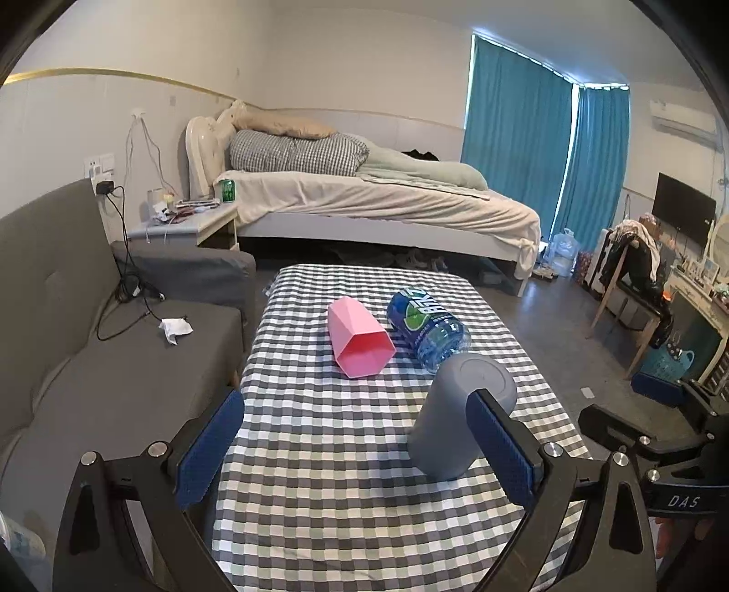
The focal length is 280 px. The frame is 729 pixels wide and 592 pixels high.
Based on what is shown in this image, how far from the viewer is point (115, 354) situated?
20.63 inches

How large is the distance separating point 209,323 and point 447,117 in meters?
3.037

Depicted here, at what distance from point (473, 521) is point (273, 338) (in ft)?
1.041

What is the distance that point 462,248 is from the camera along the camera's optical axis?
5.019 feet

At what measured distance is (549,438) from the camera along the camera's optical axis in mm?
244

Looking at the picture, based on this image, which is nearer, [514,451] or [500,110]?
[514,451]

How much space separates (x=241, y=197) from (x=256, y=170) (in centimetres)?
23.8

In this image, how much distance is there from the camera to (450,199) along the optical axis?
1.397 metres

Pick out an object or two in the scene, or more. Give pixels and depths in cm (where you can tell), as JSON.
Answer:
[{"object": "blue water bottle", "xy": [426, 328]}, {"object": "checked tablecloth", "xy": [328, 456], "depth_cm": 22.9}, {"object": "grey sofa", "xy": [91, 364]}, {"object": "pink faceted cup", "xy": [358, 337], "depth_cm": 29.2}, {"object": "grey cup", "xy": [456, 415], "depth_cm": 17.7}]

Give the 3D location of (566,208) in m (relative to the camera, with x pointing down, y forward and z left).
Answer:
(-1.345, 2.687, -2.761)

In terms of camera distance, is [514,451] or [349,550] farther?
[349,550]

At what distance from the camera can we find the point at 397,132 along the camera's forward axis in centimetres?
245.7

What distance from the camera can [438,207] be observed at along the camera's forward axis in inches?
55.84

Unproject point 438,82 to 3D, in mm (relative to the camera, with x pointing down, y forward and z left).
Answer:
(-2451, 2142, -899)

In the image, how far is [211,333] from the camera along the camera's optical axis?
65.7cm

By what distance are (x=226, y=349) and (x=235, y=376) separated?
134 mm

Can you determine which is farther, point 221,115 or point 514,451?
point 221,115

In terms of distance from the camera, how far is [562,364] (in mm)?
1134
